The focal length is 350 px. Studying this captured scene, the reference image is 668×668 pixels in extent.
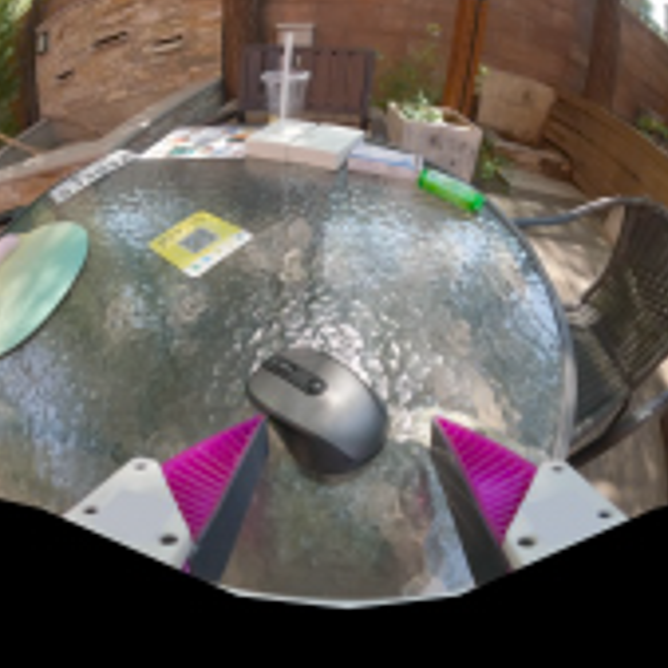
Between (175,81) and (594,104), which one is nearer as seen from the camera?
(594,104)

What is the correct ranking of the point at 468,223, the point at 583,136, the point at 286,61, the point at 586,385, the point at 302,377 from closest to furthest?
the point at 302,377
the point at 468,223
the point at 286,61
the point at 586,385
the point at 583,136

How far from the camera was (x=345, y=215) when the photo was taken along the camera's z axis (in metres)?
0.37

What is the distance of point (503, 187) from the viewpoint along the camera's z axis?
6.983 feet

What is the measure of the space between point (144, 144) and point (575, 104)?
352.7cm

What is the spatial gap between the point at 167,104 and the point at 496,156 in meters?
2.62

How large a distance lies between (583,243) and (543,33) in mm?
2395

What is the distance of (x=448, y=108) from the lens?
1776 mm

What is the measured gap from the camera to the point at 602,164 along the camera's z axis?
6.362 ft

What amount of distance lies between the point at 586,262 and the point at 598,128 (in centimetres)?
150.0

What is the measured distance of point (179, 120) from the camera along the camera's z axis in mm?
1864

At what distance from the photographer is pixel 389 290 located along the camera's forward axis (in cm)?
29.9

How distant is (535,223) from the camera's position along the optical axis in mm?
664

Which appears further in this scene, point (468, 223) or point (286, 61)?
point (286, 61)

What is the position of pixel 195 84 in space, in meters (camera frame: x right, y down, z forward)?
(-1.202, -2.031, 2.155)

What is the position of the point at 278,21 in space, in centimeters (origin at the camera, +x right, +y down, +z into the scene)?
(-54.7, -275.6, 209.8)

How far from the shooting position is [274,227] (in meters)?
0.35

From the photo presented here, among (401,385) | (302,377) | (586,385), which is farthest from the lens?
(586,385)

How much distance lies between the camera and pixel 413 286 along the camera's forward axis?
11.99 inches

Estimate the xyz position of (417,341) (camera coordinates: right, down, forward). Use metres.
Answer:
(0.064, 0.007, 0.264)

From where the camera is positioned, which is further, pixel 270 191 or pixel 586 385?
pixel 586 385

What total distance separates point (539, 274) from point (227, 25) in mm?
3173

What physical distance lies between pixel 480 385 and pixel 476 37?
223.3 centimetres
